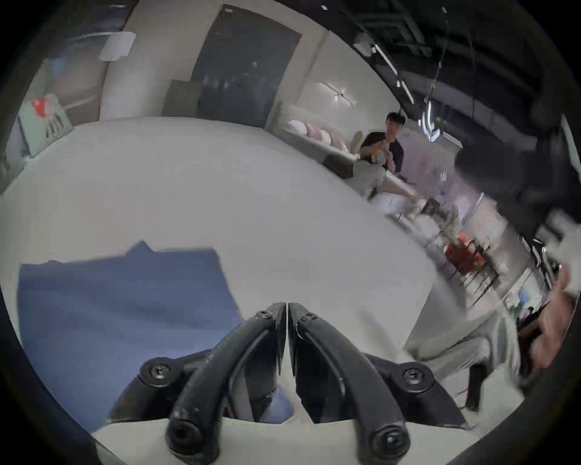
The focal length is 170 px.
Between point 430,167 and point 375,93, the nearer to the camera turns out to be point 375,93.
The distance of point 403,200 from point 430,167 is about 16 feet.
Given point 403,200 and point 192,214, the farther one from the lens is point 403,200.
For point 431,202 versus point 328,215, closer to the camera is point 328,215.
